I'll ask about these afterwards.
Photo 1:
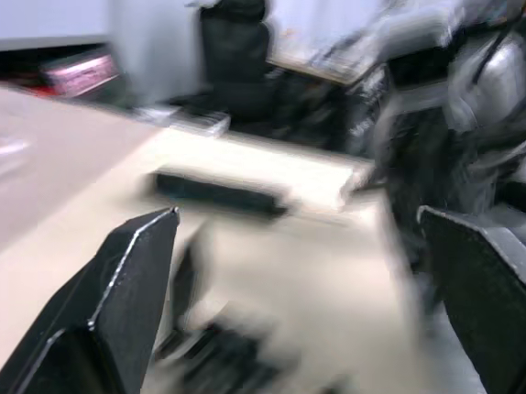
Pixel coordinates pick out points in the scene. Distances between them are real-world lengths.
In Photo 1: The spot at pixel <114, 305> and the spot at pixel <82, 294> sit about 0.6 cm from each other.
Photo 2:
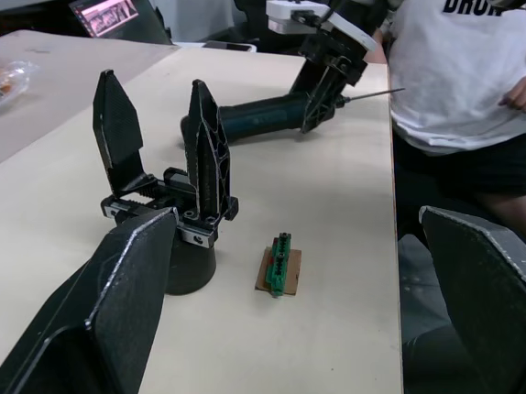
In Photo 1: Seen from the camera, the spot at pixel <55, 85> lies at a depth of 80.4 cm.
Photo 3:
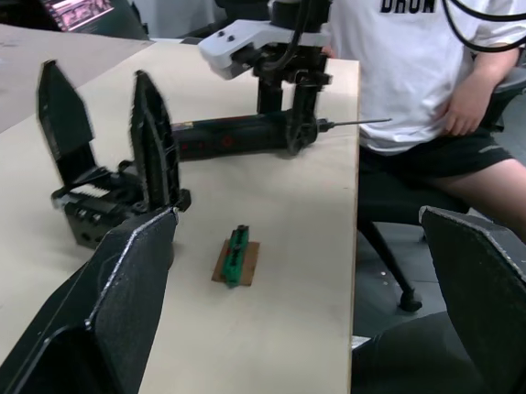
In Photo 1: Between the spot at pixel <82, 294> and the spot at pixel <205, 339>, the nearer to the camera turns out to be the spot at pixel <82, 294>.
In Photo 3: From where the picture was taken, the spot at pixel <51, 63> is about 19.9 cm away.
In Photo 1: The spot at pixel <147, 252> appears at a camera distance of 7.8 cm.
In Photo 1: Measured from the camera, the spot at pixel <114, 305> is 6.3 cm away.
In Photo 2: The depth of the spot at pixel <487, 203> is 84.4 cm.
